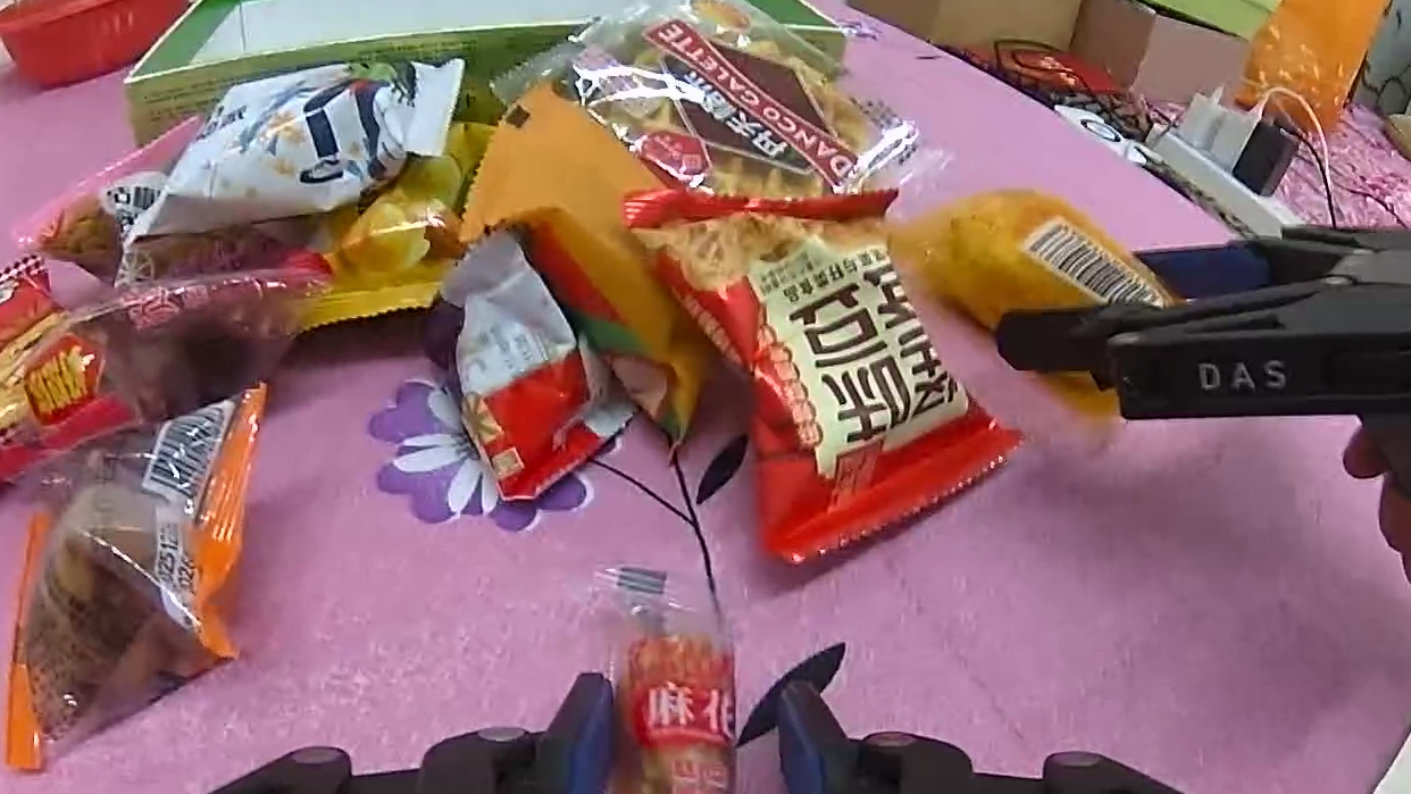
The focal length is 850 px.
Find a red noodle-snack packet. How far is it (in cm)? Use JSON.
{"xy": [863, 434], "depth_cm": 18.4}
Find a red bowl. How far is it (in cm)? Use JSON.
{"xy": [63, 34], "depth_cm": 36.9}
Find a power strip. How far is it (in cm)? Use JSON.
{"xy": [1249, 208], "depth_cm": 62.3}
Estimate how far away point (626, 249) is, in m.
0.183
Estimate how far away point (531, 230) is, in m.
0.179
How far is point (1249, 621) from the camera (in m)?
0.199
